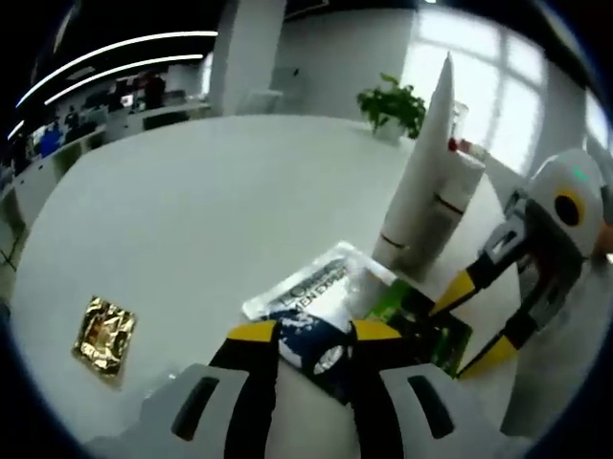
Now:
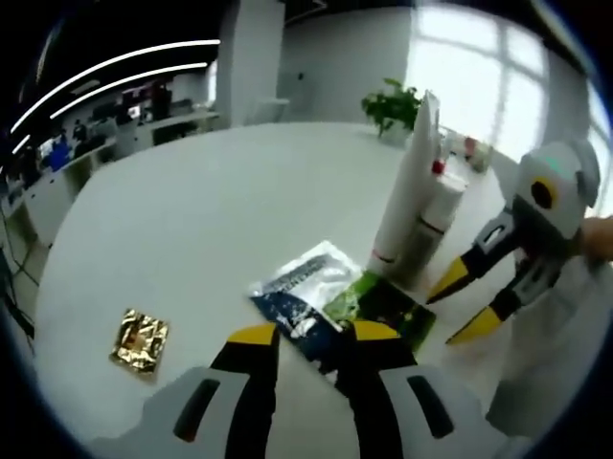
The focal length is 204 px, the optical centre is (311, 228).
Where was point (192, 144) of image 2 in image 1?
[184, 132]
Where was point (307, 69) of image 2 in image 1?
[304, 65]
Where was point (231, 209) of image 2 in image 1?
[218, 190]
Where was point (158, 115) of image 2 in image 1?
[150, 104]
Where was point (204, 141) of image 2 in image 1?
[196, 128]
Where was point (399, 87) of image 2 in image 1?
[396, 85]
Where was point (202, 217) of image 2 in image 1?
[185, 197]
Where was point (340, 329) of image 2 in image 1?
[346, 326]
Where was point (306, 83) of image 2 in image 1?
[301, 79]
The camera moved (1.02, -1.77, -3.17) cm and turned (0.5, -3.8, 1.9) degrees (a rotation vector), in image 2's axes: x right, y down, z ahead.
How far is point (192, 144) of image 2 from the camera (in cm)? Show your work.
Same point in image 1: (184, 132)
Lens distortion: too large to triangulate
Depth ≈ 63.7 cm
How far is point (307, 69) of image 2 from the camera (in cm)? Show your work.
Same point in image 1: (304, 65)
Lens distortion: too large to triangulate
Depth ≈ 249.2 cm
